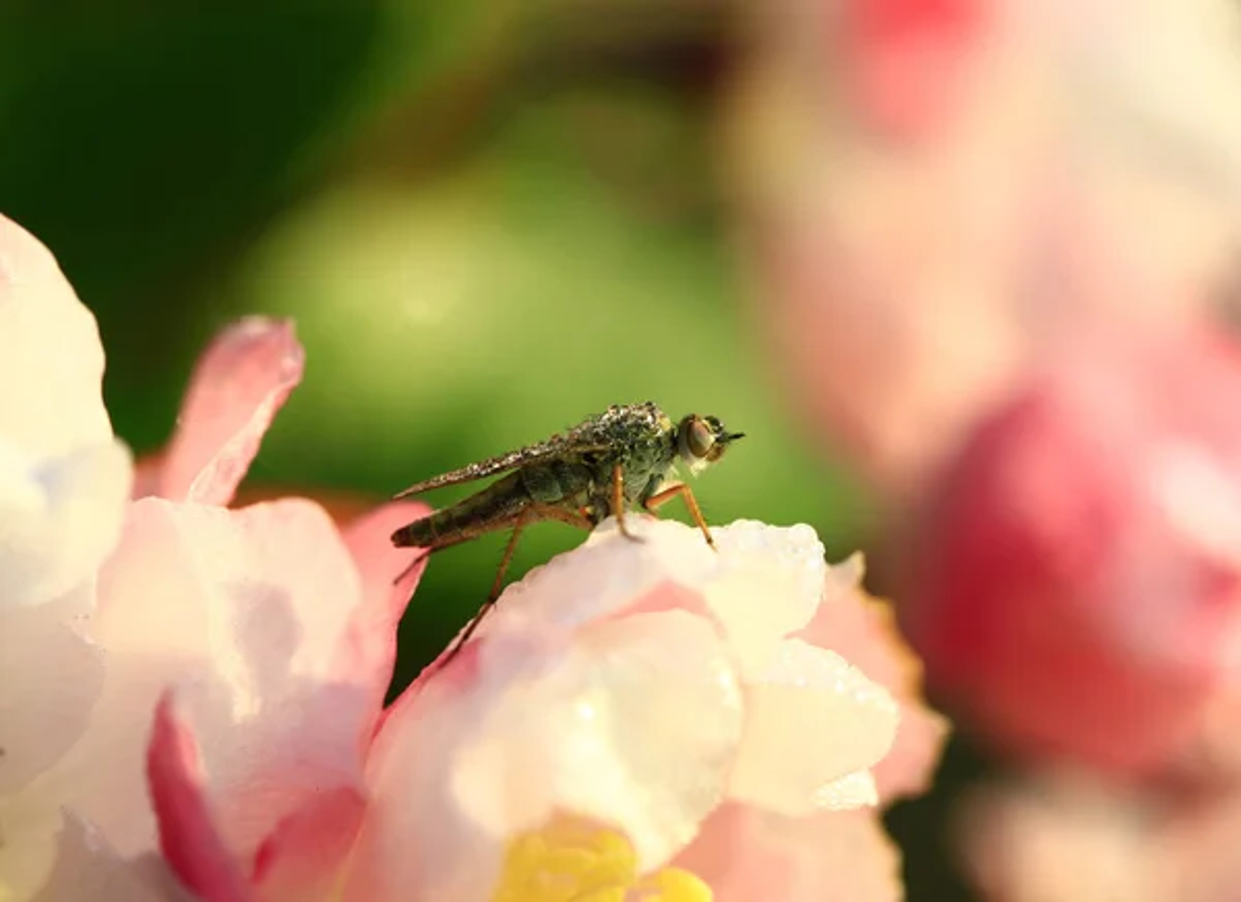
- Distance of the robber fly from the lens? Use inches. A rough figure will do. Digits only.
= 3
